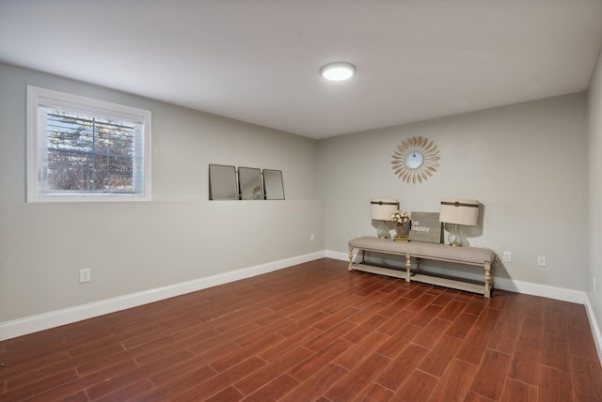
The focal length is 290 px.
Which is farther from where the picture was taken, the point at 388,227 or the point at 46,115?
the point at 388,227

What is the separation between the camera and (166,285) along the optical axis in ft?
10.8

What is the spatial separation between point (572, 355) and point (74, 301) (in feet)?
13.7

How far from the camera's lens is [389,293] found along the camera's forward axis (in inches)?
136

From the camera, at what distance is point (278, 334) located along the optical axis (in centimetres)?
242

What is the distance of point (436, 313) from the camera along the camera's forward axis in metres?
2.88

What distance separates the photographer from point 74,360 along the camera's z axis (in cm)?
203

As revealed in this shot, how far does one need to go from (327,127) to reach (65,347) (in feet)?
13.2

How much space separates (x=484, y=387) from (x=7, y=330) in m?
3.57

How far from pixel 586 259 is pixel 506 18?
278 centimetres

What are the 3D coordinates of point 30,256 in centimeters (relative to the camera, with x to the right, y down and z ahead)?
(-232, 48, 244)

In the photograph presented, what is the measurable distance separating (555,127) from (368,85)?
2280 mm

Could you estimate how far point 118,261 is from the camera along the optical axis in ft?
9.55

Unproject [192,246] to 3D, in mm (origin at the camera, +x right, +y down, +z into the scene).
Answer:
(-1344, 564, 3525)

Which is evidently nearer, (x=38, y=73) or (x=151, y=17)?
(x=151, y=17)

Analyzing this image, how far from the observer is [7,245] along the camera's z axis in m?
2.34

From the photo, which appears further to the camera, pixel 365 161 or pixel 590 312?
pixel 365 161

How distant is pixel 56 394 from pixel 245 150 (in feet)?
10.8

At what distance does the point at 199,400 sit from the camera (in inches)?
63.9

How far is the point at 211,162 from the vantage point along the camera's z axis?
384 cm

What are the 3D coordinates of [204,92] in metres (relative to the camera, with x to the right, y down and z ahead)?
(-1.03, -1.17, 3.06)

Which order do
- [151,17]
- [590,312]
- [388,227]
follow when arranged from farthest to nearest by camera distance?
[388,227]
[590,312]
[151,17]

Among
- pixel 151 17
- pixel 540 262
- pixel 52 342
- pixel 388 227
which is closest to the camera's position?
pixel 151 17
